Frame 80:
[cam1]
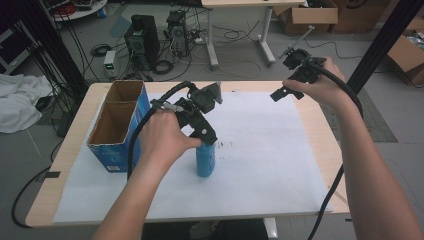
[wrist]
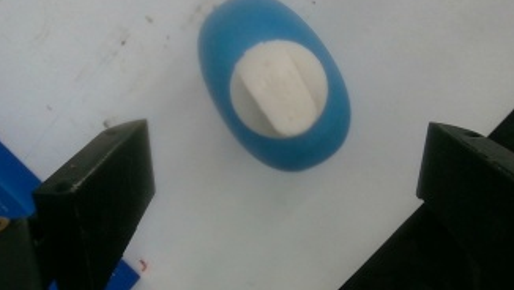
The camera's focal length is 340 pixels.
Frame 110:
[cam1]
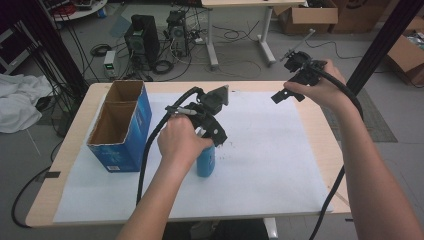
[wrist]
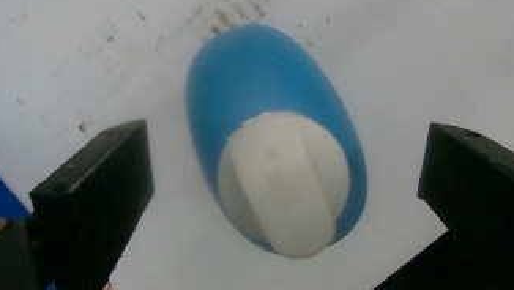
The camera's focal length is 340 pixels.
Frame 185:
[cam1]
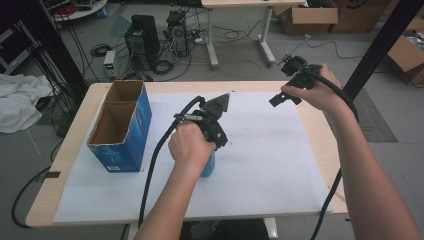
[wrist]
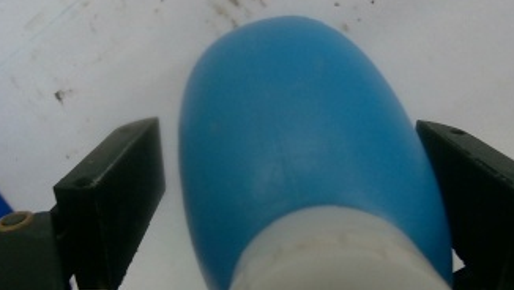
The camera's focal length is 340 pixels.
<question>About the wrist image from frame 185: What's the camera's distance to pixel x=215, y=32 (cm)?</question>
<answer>21.5</answer>
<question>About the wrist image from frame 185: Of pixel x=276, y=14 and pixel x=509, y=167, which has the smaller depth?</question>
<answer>pixel x=509, y=167</answer>
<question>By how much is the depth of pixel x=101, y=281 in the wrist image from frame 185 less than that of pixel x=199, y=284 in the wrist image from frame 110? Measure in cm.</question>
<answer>21.5</answer>
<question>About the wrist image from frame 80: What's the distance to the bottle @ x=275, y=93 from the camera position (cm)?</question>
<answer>10.5</answer>
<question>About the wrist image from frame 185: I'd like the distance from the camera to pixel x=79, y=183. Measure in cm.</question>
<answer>7.1</answer>
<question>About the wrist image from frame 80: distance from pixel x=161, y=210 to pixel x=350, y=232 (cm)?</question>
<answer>17.2</answer>
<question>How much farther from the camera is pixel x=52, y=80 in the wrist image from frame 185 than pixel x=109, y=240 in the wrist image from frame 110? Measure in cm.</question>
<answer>14.6</answer>
